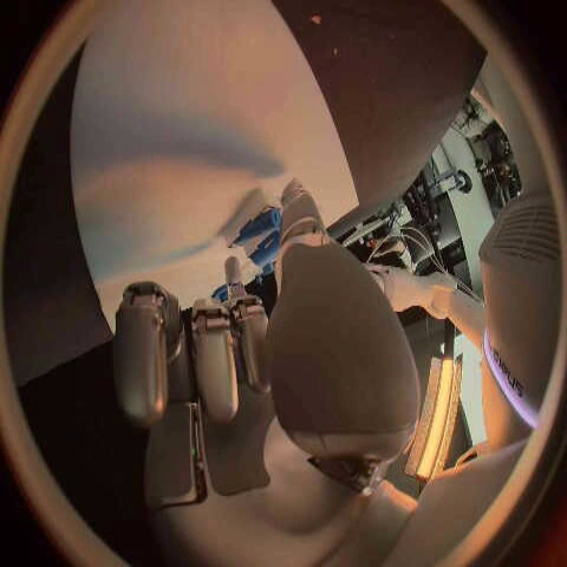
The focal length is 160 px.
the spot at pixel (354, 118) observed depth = 8 cm.
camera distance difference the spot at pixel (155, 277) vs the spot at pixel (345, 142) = 3 cm.
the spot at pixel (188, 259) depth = 15 cm.
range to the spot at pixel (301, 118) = 7 cm.
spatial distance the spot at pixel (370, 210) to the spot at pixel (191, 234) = 51 cm.
